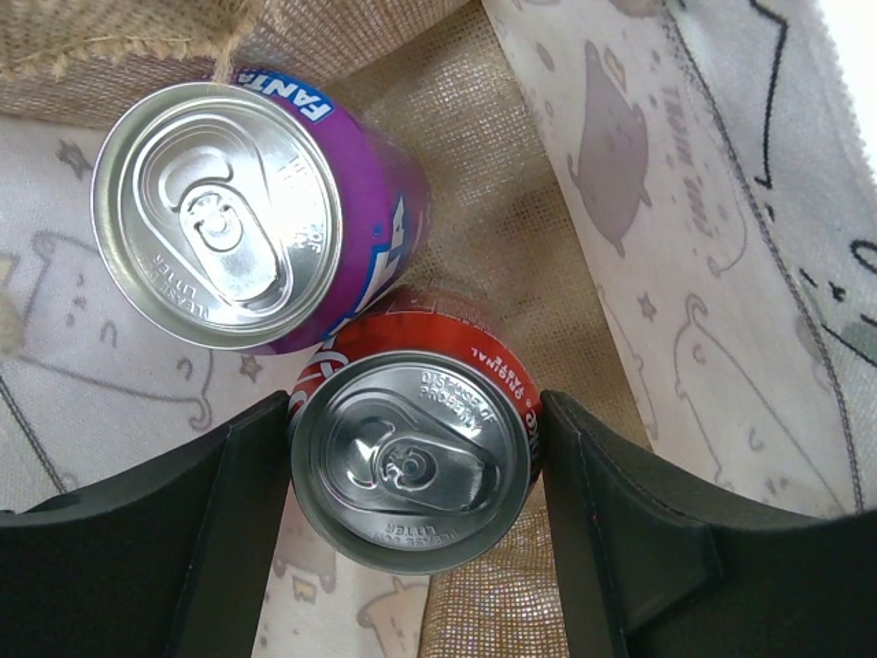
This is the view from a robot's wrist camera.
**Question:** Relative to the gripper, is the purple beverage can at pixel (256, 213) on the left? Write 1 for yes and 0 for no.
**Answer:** 1

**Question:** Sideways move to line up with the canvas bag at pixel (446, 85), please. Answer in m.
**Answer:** right: 0.009 meters

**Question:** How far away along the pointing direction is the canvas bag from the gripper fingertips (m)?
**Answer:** 0.121 meters

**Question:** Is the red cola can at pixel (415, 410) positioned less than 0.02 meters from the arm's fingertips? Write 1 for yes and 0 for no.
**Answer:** 0

